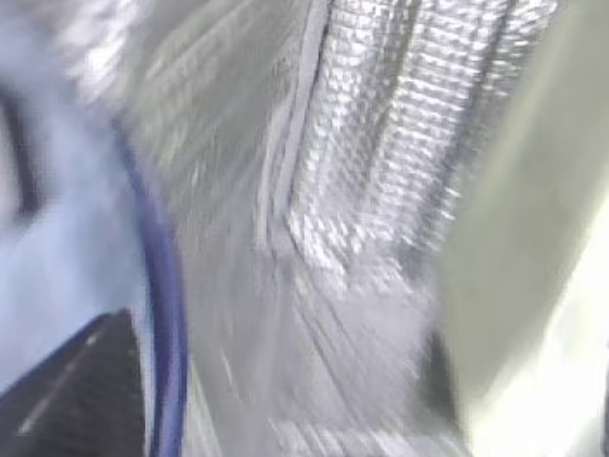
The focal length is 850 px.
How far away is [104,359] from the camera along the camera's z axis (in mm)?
108

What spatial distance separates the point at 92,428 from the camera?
0.344 feet

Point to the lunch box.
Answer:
(601, 206)

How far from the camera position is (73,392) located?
99mm

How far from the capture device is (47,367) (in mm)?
104

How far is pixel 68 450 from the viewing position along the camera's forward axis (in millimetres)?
98

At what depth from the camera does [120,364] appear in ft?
0.37

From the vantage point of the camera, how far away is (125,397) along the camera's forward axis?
0.379ft
